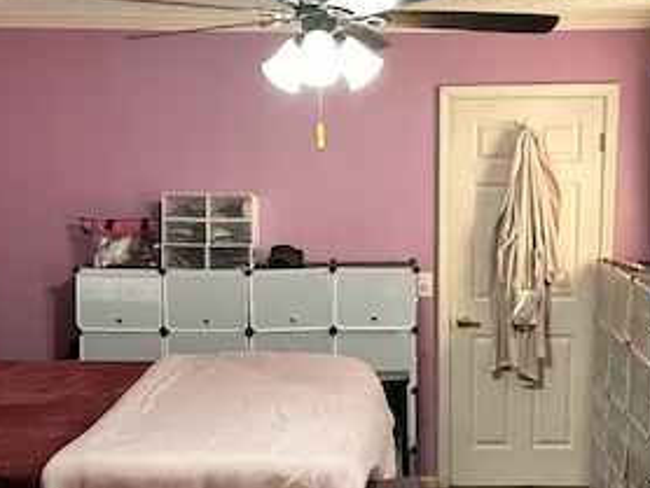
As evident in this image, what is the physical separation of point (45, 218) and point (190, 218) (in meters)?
0.79

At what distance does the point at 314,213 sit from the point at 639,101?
1718 millimetres

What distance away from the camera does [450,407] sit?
203 inches

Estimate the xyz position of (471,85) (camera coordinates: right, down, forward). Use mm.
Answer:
(731, -788, 4992)

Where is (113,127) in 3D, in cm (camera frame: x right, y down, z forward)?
(-105, -58, 513)

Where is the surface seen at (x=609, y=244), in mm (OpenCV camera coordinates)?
(1446, 1, 5014)

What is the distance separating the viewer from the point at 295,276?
4832mm

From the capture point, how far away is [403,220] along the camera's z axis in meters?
5.09

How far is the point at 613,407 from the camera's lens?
4506 mm

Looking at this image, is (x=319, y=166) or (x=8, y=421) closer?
(x=8, y=421)

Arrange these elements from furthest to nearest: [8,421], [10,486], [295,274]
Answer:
[295,274] > [8,421] > [10,486]

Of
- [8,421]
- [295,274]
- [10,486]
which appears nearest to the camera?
[10,486]

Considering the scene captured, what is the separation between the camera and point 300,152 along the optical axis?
5.09 metres

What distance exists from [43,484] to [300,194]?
2.54 m

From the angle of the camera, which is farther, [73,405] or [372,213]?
[372,213]

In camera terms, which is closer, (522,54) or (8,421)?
(8,421)

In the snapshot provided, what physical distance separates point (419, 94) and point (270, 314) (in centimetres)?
133

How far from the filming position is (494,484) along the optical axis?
16.9ft

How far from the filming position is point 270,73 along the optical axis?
302cm

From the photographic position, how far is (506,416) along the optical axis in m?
5.14

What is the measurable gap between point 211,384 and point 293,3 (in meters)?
1.53

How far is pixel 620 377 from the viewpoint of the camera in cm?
437

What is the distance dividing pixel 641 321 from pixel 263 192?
203 cm
